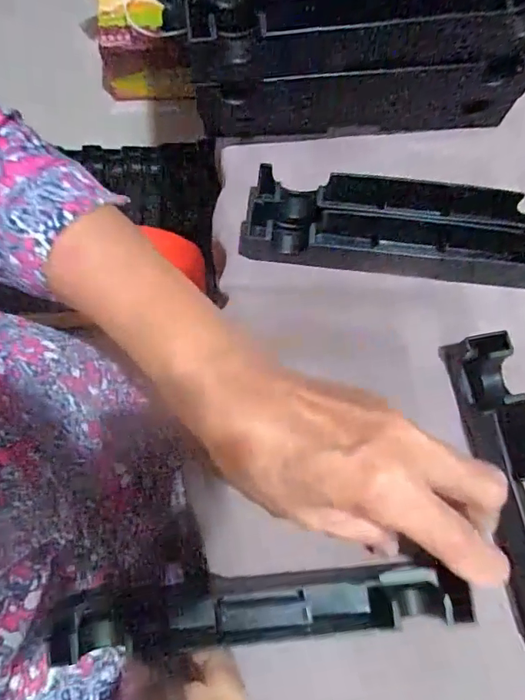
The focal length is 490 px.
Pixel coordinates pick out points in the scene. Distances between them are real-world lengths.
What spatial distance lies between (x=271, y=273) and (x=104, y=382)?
140mm

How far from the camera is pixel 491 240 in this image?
286 mm

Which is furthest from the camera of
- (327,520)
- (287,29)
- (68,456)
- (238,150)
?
(287,29)

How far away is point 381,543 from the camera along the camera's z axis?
0.756 feet

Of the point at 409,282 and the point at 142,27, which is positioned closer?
the point at 409,282

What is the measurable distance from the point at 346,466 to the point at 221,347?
0.074 meters

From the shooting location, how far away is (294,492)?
0.643 feet

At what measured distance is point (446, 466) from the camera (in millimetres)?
194

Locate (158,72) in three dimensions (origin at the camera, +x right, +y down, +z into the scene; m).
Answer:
(-0.195, -0.521, 0.950)

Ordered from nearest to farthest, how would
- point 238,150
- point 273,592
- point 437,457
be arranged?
1. point 437,457
2. point 273,592
3. point 238,150

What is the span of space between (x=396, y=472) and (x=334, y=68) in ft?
2.990

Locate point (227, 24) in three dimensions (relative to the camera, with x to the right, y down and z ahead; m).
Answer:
(-0.058, -0.551, 0.856)

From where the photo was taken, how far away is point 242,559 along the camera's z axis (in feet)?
0.867

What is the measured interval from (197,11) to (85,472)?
842 mm

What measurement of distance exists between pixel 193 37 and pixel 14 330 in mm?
760

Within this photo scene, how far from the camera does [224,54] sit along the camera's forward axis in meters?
0.914

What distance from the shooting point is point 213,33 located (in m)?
0.879

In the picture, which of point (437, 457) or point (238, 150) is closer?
point (437, 457)

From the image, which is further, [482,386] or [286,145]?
[286,145]

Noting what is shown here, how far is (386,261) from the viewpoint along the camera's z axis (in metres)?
0.302

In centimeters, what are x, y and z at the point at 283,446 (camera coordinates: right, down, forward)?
(0.8, 3.9, 19.4)

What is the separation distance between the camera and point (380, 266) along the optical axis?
1.000 ft

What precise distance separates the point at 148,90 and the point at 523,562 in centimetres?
102.4
